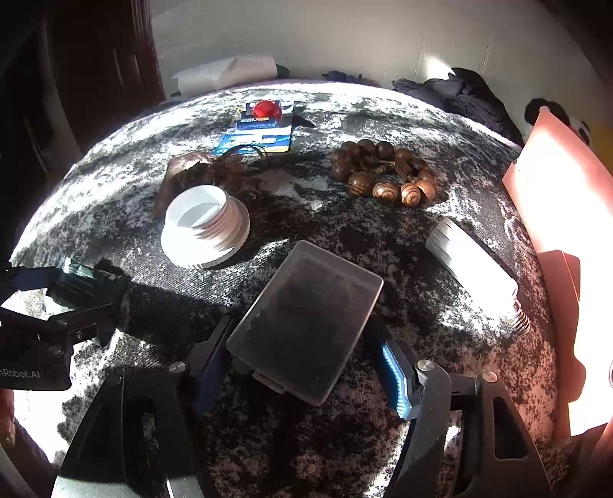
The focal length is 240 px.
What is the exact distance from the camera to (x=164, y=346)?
10.7cm

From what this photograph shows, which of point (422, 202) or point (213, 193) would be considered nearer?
point (213, 193)

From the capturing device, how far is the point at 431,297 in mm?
124

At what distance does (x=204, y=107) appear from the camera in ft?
0.994

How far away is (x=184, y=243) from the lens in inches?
4.92

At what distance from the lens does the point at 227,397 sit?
0.095 metres

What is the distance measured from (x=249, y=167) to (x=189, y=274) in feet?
0.371

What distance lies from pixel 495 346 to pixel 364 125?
0.262 metres

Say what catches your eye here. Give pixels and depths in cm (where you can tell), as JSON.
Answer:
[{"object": "white bulb", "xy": [471, 276], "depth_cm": 11.6}, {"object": "clear plastic box", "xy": [306, 313]}, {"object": "pink open container", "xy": [555, 214]}, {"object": "packet", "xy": [80, 279]}, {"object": "white threaded cap", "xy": [202, 229], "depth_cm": 12.3}, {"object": "wooden bead bracelet", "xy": [383, 176]}]

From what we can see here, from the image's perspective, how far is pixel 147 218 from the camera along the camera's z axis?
0.160 m

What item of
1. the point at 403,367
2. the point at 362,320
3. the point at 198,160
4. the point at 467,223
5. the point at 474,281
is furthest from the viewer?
the point at 198,160

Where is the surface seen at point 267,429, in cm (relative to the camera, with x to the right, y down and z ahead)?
(-1.6, 7.8, 8.7)

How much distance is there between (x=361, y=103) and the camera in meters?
0.294

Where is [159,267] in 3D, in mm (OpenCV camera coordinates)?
(-94, 5, 135)

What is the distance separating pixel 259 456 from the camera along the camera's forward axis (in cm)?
7.8

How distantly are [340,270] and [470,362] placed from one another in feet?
0.312

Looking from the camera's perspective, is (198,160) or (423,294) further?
(198,160)

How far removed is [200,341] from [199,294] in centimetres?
2.8
